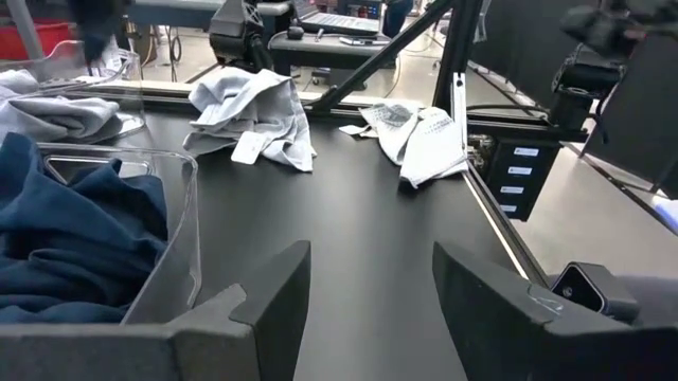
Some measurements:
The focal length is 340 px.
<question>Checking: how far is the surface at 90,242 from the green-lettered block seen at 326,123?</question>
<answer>no green-lettered block in view</answer>
